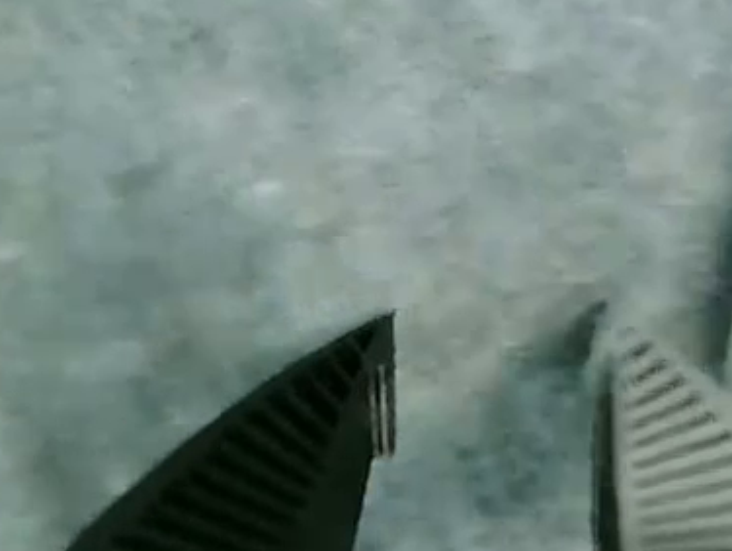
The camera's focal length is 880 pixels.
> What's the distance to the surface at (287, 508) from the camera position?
9.6 cm
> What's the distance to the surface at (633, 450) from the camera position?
9.5 cm
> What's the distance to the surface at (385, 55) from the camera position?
11.0 cm
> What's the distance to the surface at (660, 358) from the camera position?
10.9 cm
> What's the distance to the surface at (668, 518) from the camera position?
8.6 cm
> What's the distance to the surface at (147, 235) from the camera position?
12.5 cm
